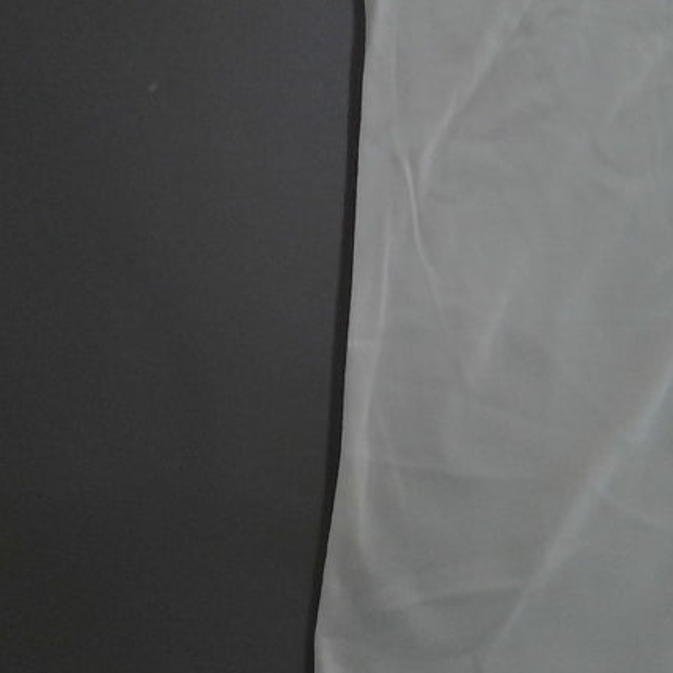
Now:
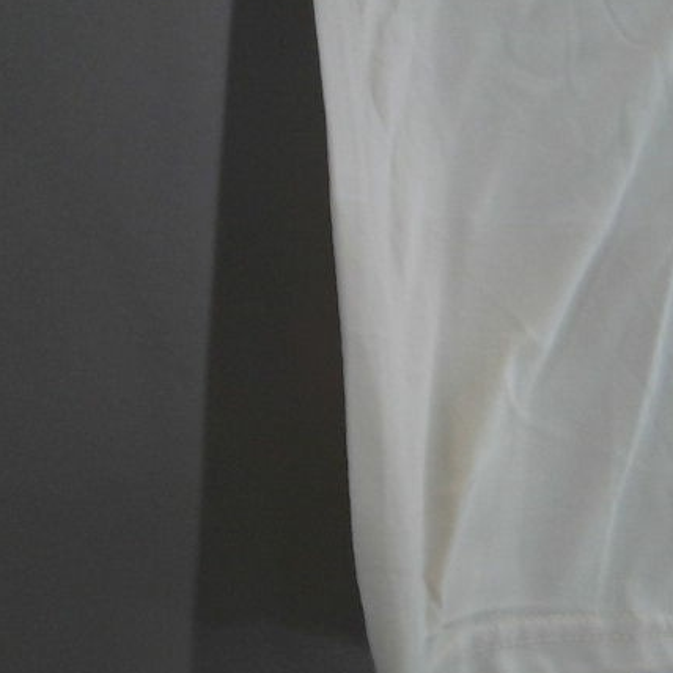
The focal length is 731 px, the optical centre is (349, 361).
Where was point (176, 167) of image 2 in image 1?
[292, 290]
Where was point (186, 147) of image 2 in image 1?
[300, 270]
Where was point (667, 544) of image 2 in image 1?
out of view
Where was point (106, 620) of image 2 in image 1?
out of view
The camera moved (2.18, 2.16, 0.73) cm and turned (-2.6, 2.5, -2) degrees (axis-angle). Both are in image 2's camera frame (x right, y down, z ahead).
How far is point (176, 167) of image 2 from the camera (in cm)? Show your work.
In image 1: (292, 290)
Lens distortion: small
Without the rotation = (292, 290) rotated by (2.6, -2.5, 2) degrees = (263, 253)
Disparity in x = 263 − 176 = 87 px
Pixels from centre = 263 − 349 = -86 px
Depth = (focal length × move right − pixels from centre × move ahead) / disparity = (731 × 2.18 − (-86) × 0.73) / 87 = (1593.58 − (-62.78)) / 87 = 1656.36 / 87 = 19.0 cm
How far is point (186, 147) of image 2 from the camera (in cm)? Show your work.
In image 1: (300, 270)
Lens distortion: small
Without the rotation = (300, 270) rotated by (2.6, -2.5, 2) degrees = (271, 233)
Disparity in y = 233 − 147 = 86 px
Pixels from centre = 233 − 361 = -128 px
Depth = (focal length × move down − pixels from centre × move ahead) / disparity = (731 × 2.16 − (-128) × 0.73) / 86 = (1578.96 − (-93.44)) / 86 = 1672.4 / 86 = 19.4 cm
